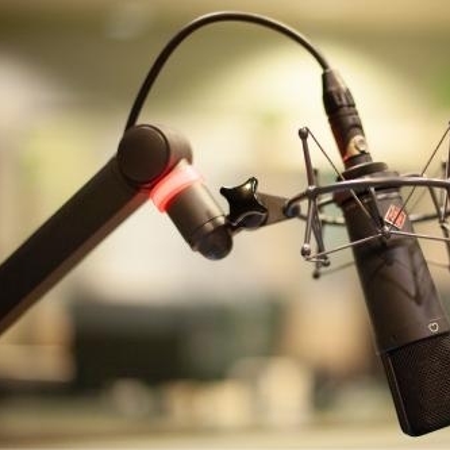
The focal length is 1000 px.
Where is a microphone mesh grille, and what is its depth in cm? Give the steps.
Position in the image: (427, 385)
Opposite edges: (416, 341), (439, 427)
Apparent size = √((439 − 416)² + (427 − 341)²) = 89 px
Physical size ≈ 6.0 cm
Distance from the camera = focal length × physical size / apparent size = 1000 × 6.0 / 89 = 67.4 cm
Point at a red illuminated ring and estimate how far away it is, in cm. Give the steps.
Position in the image: (173, 184)
Opposite edges: (154, 203), (192, 166)
Apparent size = √((192 − 154)² + (203 − 166)²) = 53 px
Physical size ≈ 3.8 cm
Distance from the camera = focal length × physical size / apparent size = 1000 × 3.8 / 53 = 71.7 cm
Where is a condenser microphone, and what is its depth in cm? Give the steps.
Position in the image: (396, 284)
Opposite edges: (329, 70), (442, 427)
Apparent size = √((442 − 329)² + (427 − 70)²) = 374 px
Physical size ≈ 25.4 cm
Distance from the camera = focal length × physical size / apparent size = 1000 × 25.4 / 374 = 67.9 cm
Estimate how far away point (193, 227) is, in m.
0.710
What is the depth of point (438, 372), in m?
0.678
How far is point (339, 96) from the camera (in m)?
0.730
